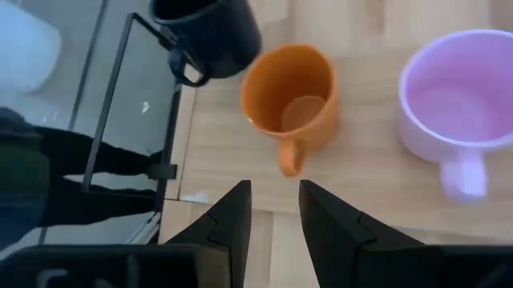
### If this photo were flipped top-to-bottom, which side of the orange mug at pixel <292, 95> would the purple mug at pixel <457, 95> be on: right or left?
right

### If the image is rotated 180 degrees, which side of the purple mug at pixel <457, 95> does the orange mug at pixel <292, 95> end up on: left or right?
right

